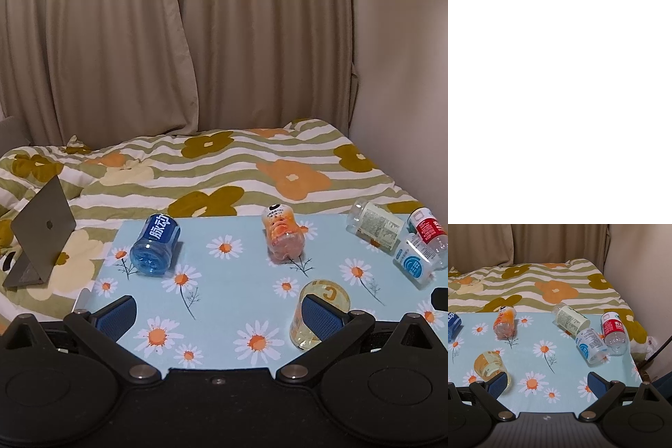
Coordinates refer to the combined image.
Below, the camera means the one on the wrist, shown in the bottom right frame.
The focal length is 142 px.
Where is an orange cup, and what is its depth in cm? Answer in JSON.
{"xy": [505, 322], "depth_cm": 37.2}
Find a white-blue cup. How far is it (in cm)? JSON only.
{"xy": [591, 345], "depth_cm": 31.9}
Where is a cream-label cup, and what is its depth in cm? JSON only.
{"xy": [570, 318], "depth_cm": 37.9}
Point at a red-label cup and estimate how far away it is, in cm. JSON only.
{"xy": [614, 332], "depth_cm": 34.6}
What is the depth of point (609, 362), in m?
0.35
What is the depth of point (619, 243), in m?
0.89
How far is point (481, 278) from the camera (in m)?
1.09
